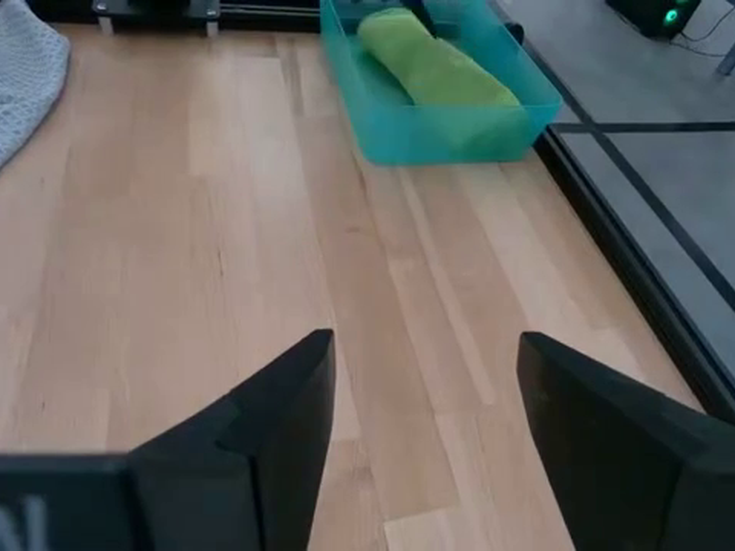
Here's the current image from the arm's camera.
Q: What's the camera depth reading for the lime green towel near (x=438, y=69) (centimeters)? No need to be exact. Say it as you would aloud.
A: Fifty centimetres
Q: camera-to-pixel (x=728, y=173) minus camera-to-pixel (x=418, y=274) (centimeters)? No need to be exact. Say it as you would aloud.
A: One hundred seventy-four centimetres
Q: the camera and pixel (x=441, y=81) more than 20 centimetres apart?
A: Yes
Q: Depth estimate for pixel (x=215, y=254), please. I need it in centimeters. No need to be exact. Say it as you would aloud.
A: Thirty-six centimetres
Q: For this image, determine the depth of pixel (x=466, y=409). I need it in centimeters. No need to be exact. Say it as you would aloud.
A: Thirty-two centimetres
